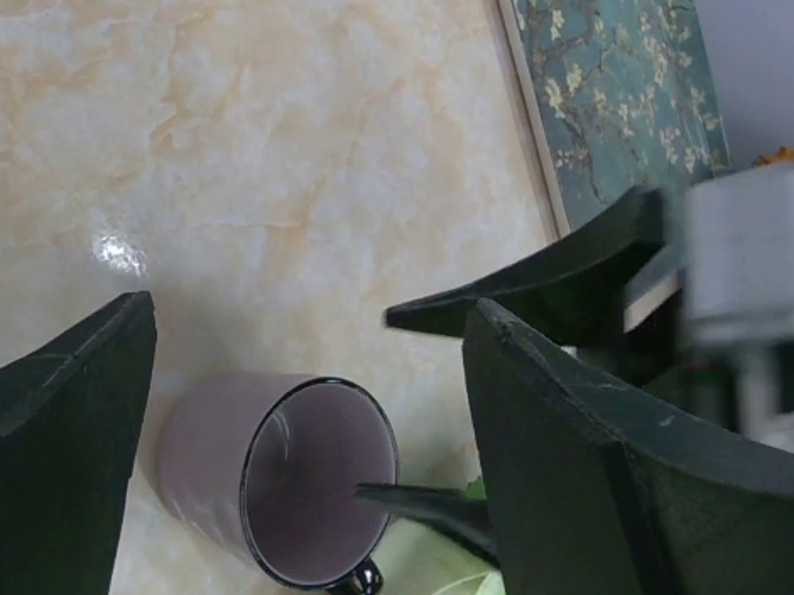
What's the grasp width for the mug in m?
0.084
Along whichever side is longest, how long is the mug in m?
0.117
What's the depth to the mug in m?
0.397
